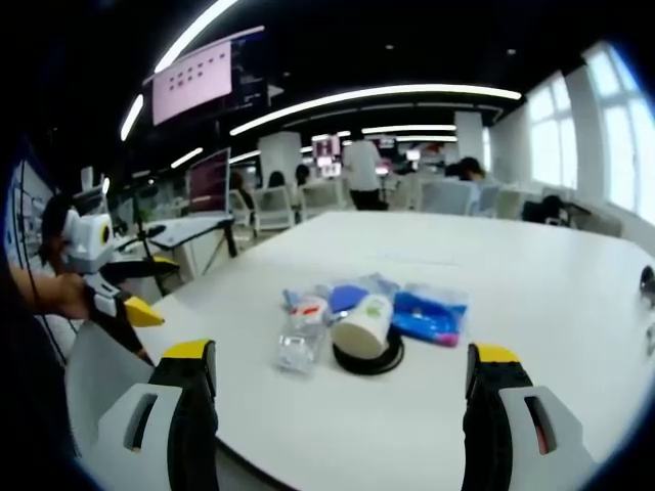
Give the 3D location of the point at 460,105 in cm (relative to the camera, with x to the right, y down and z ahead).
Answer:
(288.3, -338.7, 368.2)

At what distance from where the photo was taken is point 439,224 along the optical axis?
0.888 metres

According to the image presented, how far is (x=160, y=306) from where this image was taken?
0.430 m

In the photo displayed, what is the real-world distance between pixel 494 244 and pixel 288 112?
15.879 ft

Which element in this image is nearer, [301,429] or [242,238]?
[301,429]

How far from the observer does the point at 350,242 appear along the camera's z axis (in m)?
0.759

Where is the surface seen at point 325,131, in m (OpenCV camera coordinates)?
(-0.318, -3.176, 5.235)

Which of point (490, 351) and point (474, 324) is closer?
point (490, 351)

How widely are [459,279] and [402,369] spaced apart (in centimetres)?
29.4

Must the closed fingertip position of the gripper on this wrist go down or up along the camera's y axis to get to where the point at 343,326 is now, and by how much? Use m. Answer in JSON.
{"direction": "down", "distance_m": 0.044}

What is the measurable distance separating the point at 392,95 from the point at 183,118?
16.601 feet

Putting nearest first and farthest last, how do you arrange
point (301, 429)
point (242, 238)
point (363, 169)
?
point (301, 429) → point (363, 169) → point (242, 238)

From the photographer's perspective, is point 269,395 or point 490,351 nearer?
point 490,351

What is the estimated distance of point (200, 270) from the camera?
1715 millimetres

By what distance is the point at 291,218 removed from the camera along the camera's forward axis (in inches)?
97.91

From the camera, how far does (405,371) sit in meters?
0.254

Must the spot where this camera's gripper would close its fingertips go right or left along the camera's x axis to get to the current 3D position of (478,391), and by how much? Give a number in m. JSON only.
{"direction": "right", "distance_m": 0.047}

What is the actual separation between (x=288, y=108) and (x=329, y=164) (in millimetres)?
1769

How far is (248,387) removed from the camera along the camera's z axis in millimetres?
242

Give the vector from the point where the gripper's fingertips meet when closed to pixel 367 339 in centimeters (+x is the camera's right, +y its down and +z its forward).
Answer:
(2.6, 5.6, 12.4)

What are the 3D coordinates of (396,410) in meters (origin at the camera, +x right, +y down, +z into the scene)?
(0.070, 0.192, 0.199)

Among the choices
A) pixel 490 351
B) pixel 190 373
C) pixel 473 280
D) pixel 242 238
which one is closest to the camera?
pixel 190 373

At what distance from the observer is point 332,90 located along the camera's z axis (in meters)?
3.333

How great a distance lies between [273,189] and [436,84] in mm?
3515

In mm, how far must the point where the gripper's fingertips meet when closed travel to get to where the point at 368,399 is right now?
164

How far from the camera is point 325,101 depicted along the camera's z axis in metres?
3.640

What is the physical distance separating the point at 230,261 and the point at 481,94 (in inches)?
219.84
